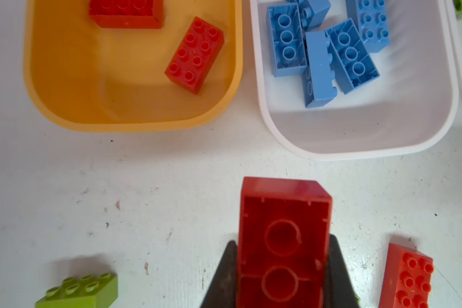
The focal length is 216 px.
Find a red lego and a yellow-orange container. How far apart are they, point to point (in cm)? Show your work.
Red lego: pixel (284, 237), depth ≈ 7.7 cm
Yellow-orange container: pixel (45, 44), depth ≈ 17.3 cm
Offset in the image plane ≈ 20.6 cm
Depth offset = 17.3 - 7.7 = 9.6 cm
Total distance = √(offset in the image plane² + depth offset²) = √(20.6² + 9.6²) = 22.7 cm
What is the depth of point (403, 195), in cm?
23.0
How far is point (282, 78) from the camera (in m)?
0.231
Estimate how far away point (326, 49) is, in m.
0.204
